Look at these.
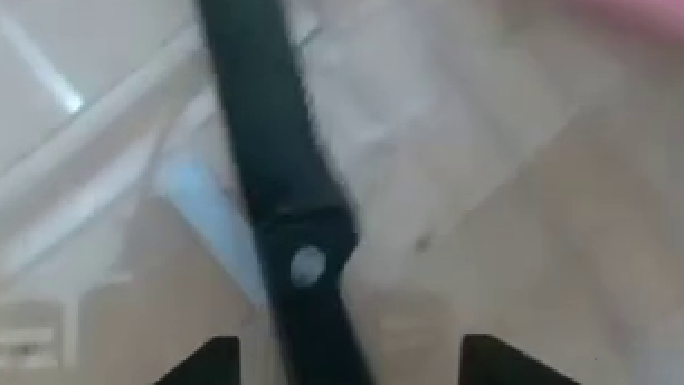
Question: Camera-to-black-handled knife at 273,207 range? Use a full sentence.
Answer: The estimated depth of the black-handled knife at 273,207 from the camera is 13.8 centimetres.

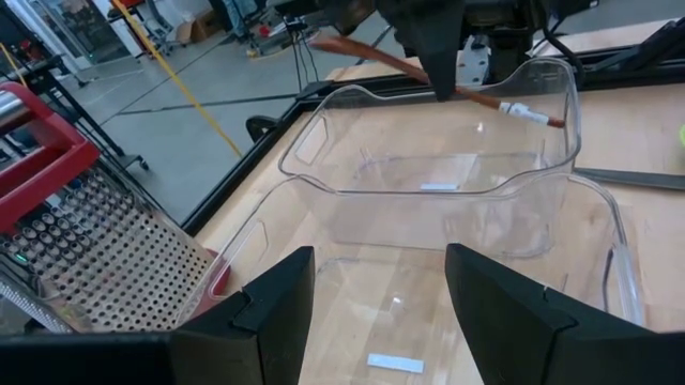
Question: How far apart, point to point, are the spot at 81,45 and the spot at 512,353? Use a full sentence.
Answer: Between the spot at 81,45 and the spot at 512,353, the distance is 628.4 centimetres.

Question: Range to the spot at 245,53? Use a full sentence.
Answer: The scene depth at the spot at 245,53 is 457.2 centimetres.

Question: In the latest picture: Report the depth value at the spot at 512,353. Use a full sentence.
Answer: The camera sees the spot at 512,353 at a depth of 7.0 centimetres.

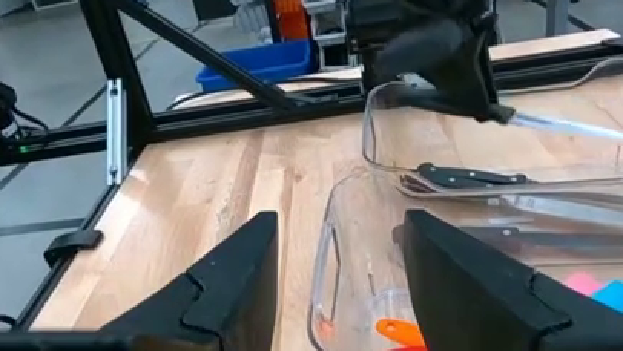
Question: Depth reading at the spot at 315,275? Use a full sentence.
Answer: Seen from the camera, the spot at 315,275 lies at a depth of 29.3 centimetres.

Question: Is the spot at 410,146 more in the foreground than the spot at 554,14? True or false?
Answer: True.

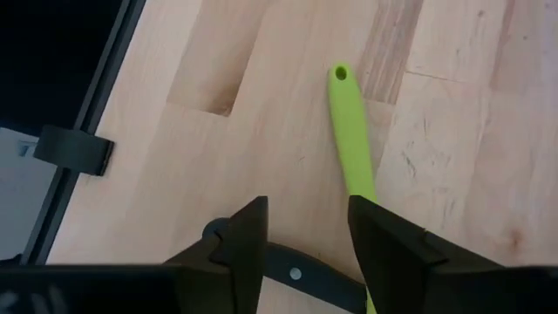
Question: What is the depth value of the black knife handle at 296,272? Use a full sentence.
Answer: The black knife handle at 296,272 lies at roughly 13.6 centimetres from the camera.

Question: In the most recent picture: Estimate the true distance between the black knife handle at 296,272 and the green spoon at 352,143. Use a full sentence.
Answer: The direct distance between the black knife handle at 296,272 and the green spoon at 352,143 works out to 7.0 centimetres.

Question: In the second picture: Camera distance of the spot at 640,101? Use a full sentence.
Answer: The z-distance from the camera to the spot at 640,101 is 40.6 centimetres.

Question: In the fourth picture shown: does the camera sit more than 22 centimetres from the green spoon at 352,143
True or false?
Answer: False.

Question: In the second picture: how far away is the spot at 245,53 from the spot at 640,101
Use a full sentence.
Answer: As the crow flies, the spot at 640,101 to the spot at 245,53 is 483.1 centimetres.

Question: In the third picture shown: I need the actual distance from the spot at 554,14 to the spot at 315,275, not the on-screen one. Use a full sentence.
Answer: A straight line from the spot at 554,14 to the spot at 315,275 would be 281.3 centimetres long.

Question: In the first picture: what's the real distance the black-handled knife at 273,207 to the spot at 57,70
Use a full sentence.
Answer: The straight-line distance between the black-handled knife at 273,207 and the spot at 57,70 is 4.9 centimetres.

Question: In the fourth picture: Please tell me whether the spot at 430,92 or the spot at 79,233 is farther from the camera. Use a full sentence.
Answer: Checking the spot at 430,92 against the spot at 79,233, the farther from the camera turns out to be the spot at 79,233.

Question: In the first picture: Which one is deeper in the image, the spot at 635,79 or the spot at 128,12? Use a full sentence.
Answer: Of the spot at 128,12 and the spot at 635,79, the one sitting further away is the spot at 635,79.

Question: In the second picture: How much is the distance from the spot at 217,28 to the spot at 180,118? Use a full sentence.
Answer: The vector from the spot at 217,28 to the spot at 180,118 has a length of 198.8 centimetres.

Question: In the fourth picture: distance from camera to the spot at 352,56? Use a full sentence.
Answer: The range from the camera to the spot at 352,56 is 16.8 centimetres.

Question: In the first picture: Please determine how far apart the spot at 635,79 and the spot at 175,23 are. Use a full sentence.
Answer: The actual distance between the spot at 635,79 and the spot at 175,23 is close to 9.8 centimetres.

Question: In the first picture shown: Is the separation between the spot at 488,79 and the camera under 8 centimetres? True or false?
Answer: False.

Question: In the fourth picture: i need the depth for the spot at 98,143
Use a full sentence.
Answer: The depth of the spot at 98,143 is 18.3 centimetres.

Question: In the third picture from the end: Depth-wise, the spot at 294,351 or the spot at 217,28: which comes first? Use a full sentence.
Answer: The spot at 294,351 and the spot at 217,28 differ in depth, and the closer of them is the spot at 294,351.

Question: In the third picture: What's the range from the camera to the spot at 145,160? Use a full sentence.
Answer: The spot at 145,160 sits 70.1 centimetres from the camera.

